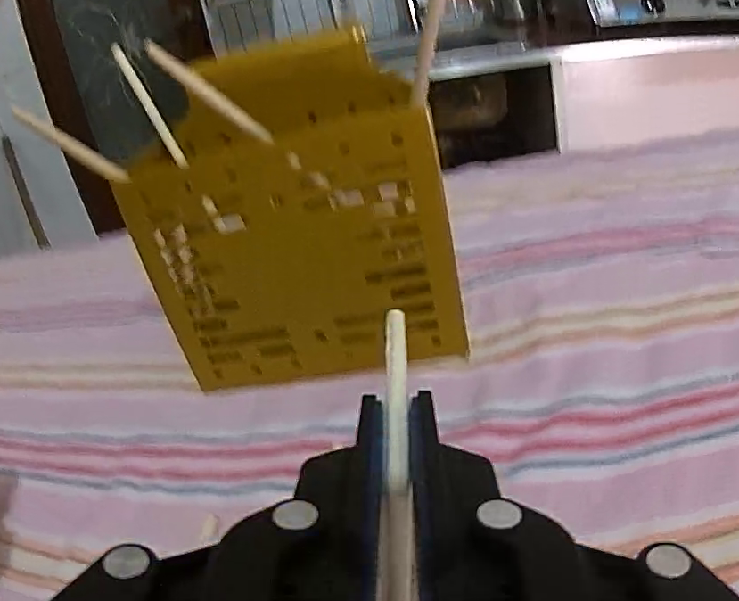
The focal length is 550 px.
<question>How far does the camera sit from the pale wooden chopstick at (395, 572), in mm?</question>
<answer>104mm</answer>
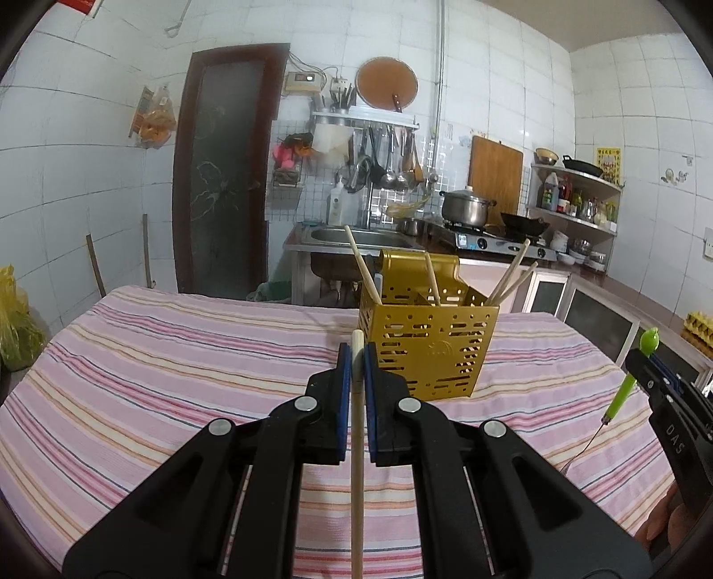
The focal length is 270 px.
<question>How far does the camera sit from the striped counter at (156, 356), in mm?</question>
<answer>303mm</answer>
